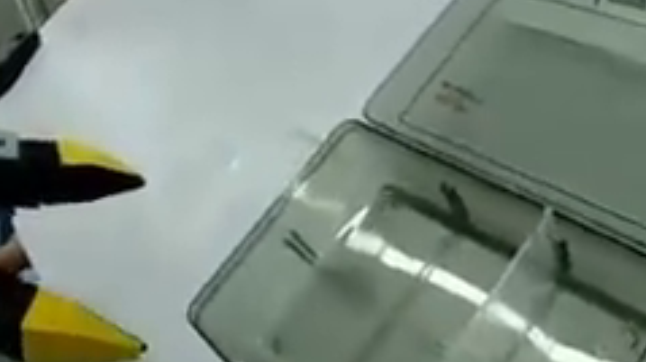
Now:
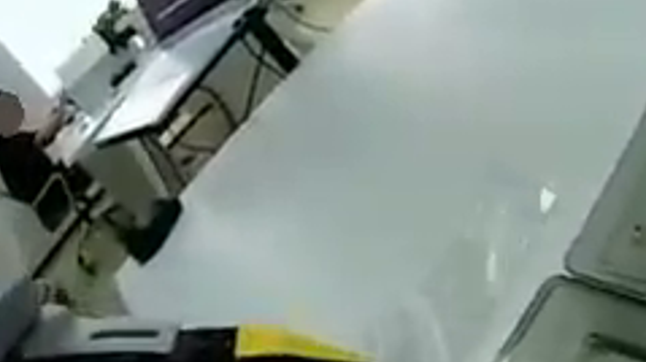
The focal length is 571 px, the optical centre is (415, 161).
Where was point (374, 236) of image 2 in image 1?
[208, 74]
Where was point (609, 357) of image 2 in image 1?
[404, 211]
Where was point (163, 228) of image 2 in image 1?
[20, 62]
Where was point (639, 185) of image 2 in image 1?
[455, 45]
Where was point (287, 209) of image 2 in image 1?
[135, 44]
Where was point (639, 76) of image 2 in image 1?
out of view
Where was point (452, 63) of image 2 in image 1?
out of view
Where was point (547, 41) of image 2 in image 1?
out of view
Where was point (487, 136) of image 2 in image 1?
out of view
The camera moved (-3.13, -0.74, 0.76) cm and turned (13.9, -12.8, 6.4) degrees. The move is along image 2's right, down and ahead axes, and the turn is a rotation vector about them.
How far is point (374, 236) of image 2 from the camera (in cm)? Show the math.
Same point in image 1: (208, 74)
Lens distortion: too large to triangulate
Estimated depth ≈ 42.8 cm
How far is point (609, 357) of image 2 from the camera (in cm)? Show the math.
Same point in image 1: (404, 211)
Lens distortion: too large to triangulate
Estimated depth ≈ 24.9 cm
